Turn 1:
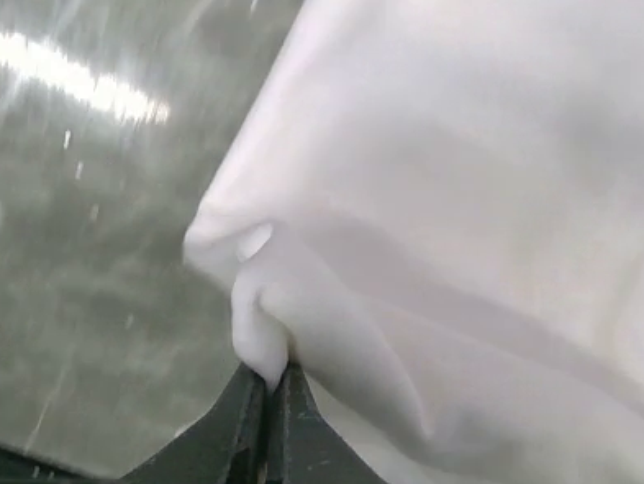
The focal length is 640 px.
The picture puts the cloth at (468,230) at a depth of 0.228 m.
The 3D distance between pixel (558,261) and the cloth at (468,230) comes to 0.037 m.
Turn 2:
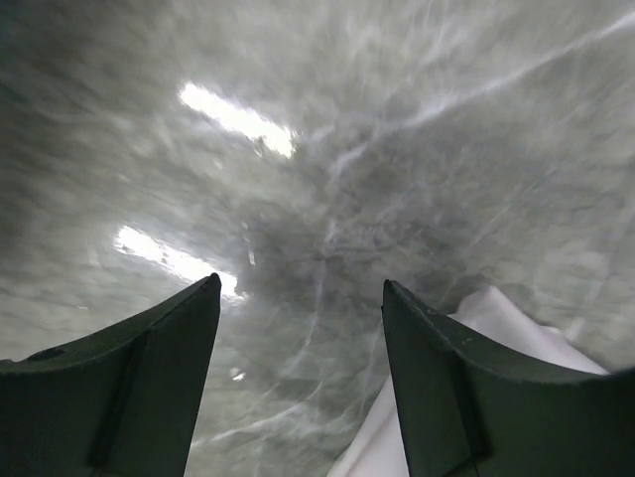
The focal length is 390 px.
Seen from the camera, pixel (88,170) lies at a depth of 0.178 m.
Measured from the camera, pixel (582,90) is 0.167 m away.
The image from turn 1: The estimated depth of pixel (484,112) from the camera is 0.214 m.
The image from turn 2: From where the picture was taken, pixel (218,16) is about 0.163 m away.
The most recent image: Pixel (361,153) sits 0.174 m from the camera.
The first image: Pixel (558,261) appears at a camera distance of 0.235 m.
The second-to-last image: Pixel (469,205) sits 0.225 m from the camera.
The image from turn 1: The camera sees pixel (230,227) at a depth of 0.221 m.
